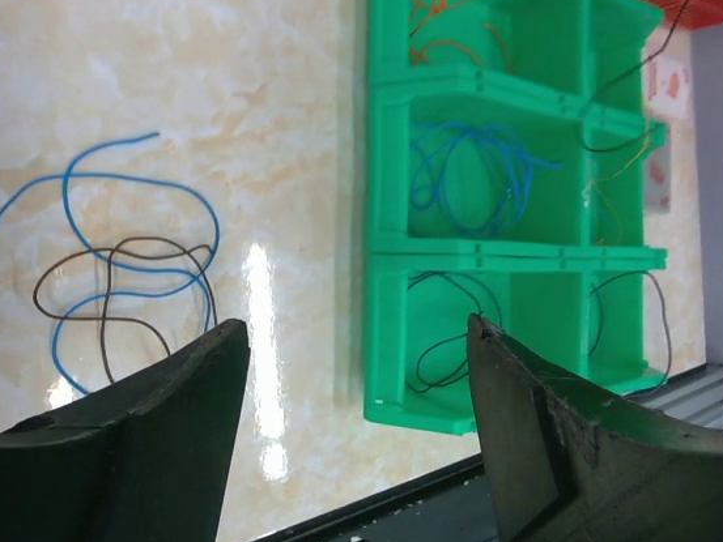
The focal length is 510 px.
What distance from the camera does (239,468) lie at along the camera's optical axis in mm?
342

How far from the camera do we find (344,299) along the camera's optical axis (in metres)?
0.388

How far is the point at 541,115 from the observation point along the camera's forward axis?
393 millimetres

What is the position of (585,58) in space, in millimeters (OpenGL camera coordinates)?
(182, 174, -414)

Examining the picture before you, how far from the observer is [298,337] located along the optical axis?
36.6cm

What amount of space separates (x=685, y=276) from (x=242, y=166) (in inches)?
24.29

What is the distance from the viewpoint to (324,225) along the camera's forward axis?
37.8 centimetres

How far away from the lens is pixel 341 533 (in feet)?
1.266

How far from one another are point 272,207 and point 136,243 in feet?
0.306

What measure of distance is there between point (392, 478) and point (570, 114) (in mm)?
324

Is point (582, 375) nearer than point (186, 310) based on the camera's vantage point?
No

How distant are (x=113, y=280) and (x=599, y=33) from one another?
50.9 cm

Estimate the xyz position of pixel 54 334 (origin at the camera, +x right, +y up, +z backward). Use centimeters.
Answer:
(-17.2, -3.6, -28.1)

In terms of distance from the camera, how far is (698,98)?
73.5 centimetres

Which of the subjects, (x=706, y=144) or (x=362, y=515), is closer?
(x=362, y=515)

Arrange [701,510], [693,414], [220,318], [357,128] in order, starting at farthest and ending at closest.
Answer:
[693,414] → [357,128] → [220,318] → [701,510]

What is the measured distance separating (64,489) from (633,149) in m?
0.566

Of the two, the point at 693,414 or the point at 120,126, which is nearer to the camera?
the point at 120,126

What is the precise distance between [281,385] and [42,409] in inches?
5.73

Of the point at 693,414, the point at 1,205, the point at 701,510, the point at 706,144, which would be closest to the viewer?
the point at 701,510

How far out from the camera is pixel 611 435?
0.217ft

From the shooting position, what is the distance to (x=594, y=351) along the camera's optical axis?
560mm

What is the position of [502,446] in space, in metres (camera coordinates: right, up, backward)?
(0.031, -0.038, -0.113)
